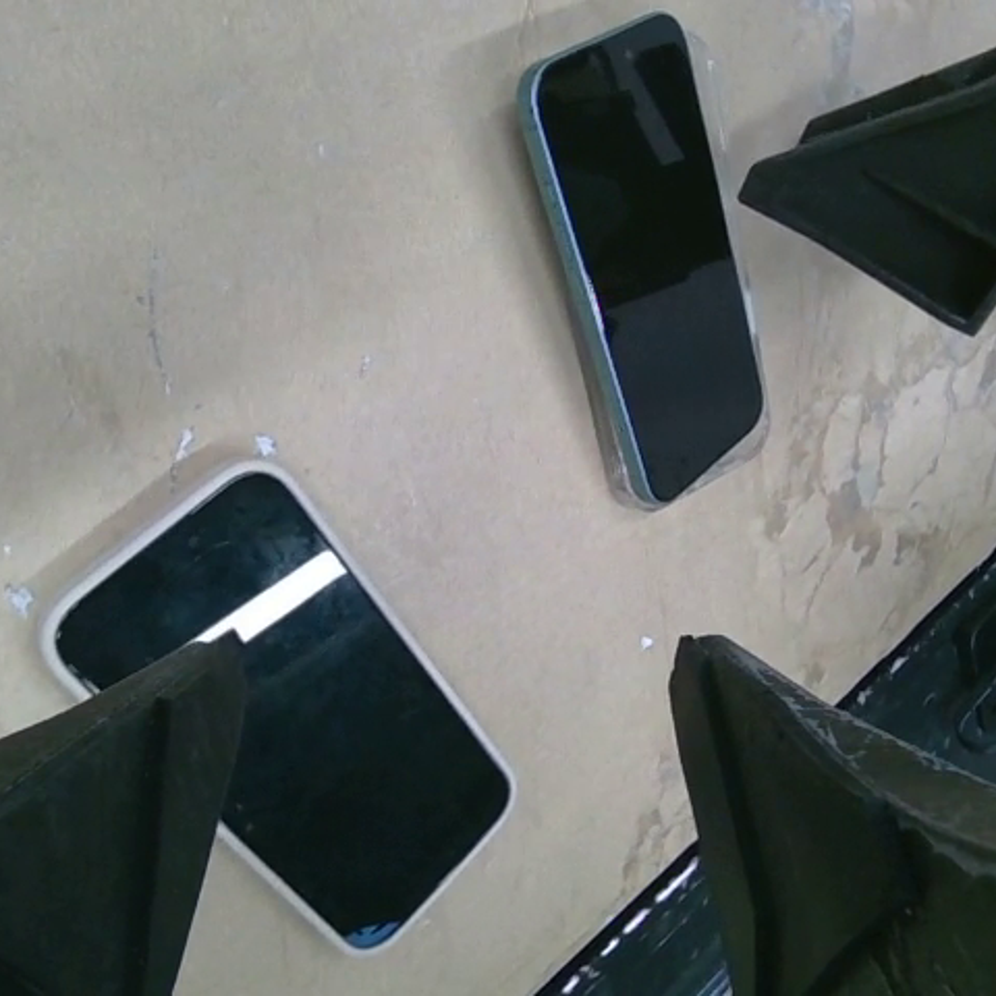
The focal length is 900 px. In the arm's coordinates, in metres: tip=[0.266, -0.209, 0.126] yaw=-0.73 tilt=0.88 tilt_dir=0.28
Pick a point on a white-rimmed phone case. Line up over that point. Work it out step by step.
White-rimmed phone case: pixel (245, 467)
Spot straight below the gripper: (260, 560)
Offset right in the image ≈ -0.004 m
Offset up in the image ≈ 0.025 m
Image right, in the arm's axes = (cos(yaw), sin(yaw)) = (cos(-0.73), sin(-0.73)) = (0.745, -0.667)
Image up, in the arm's axes = (-sin(yaw), cos(yaw)) = (0.667, 0.745)
Move = offset right * image right + offset up * image up = -0.004 * (0.745, -0.667) + 0.025 * (0.667, 0.745) = (0.014, 0.021) m
New position = tip + move = (0.266, -0.209) + (0.014, 0.021) = (0.280, -0.188) m
Distance to move = sqrt(0.014^2 + 0.021^2) = 0.025 m
Lined up to begin with (within 0.02 m)? 0.025 >= 0.02, so no
